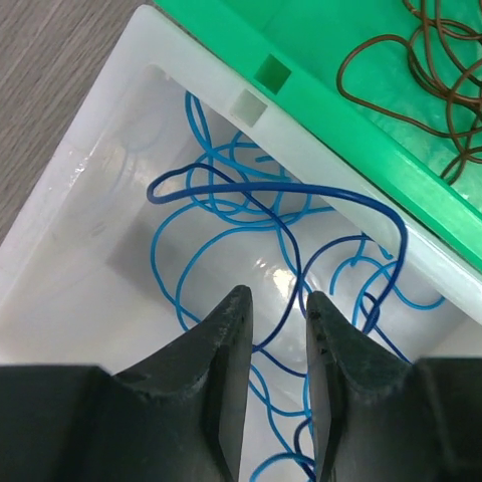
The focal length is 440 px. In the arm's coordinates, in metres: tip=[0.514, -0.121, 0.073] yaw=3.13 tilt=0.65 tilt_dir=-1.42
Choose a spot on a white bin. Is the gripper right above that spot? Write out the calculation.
White bin: pixel (69, 305)
Spot straight below the gripper: (290, 260)
Error right in the picture ~ -0.080 m
Error up in the picture ~ -0.010 m
Picture right, in the arm's axes = (cos(yaw), sin(yaw)) = (cos(3.13), sin(3.13)) = (-1.000, 0.012)
Picture up, in the arm's axes = (-sin(yaw), cos(yaw)) = (-0.012, -1.000)
Move = error right * picture right + error up * picture up = -0.080 * (-1.000, 0.012) + (-0.010) * (-0.012, -1.000) = (0.080, 0.009) m
New position = tip + move = (0.514, -0.121) + (0.080, 0.009) = (0.594, -0.112) m
Length of the move = sqrt(0.080**2 + 0.009**2) = 0.081 m
Lined up (within 0.02 m)? 0.081 >= 0.02, so no
